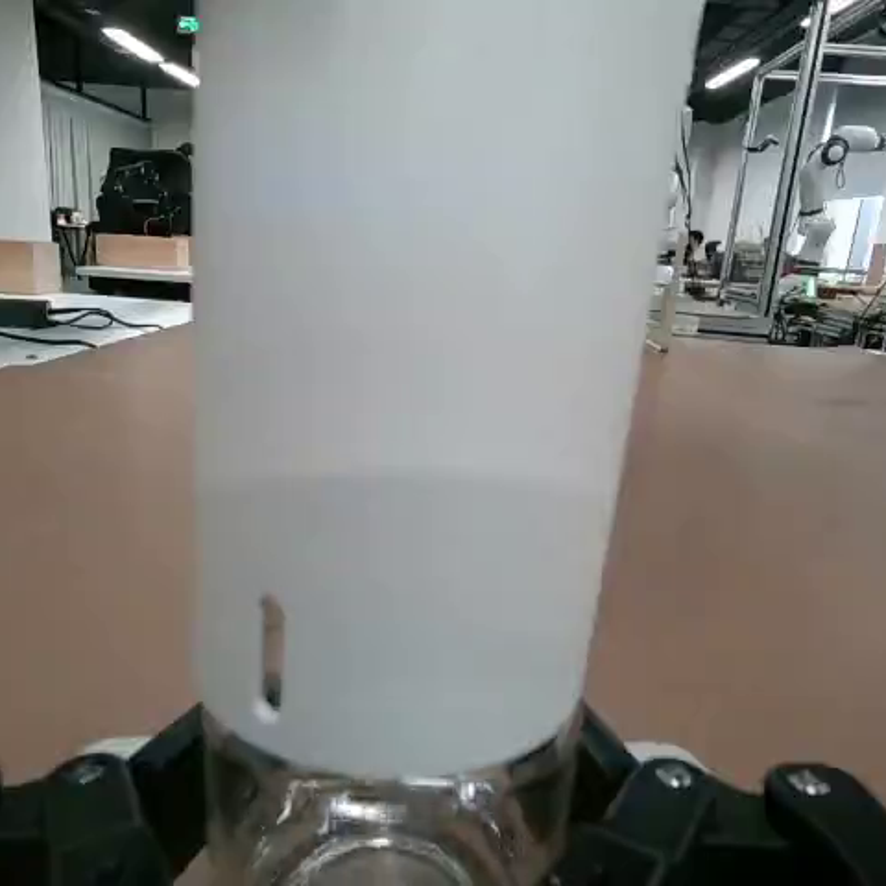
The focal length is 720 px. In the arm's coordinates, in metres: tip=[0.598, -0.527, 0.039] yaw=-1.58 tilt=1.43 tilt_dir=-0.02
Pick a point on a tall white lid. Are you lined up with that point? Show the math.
Tall white lid: at (421, 370)
Spot straight below the gripper: (397, 834)
Offset right in the picture ≈ 0.003 m
Offset up in the picture ≈ -0.056 m, after correcting for the viewing angle (in raw pixels, the point is above the landing spot)
Picture right, in the arm's axes = (cos(yaw), sin(yaw)) = (cos(-1.58), sin(-1.58)) = (-0.009, -1.000)
Picture up, in the arm's axes = (-sin(yaw), cos(yaw)) = (1.000, -0.009)
Move = offset right × picture right + offset up × picture up = 0.003 × (-0.009, -1.000) + (-0.056) × (1.000, -0.009) = (-0.056, -0.002) m
Goal = tip + move = (0.598, -0.527) + (-0.056, -0.002) = (0.542, -0.529) m
Length of the move = √((-0.056)² + (-0.002)²) = 0.056 m
Lined up (within 0.02 m)? 0.056 ≥ 0.02, so no
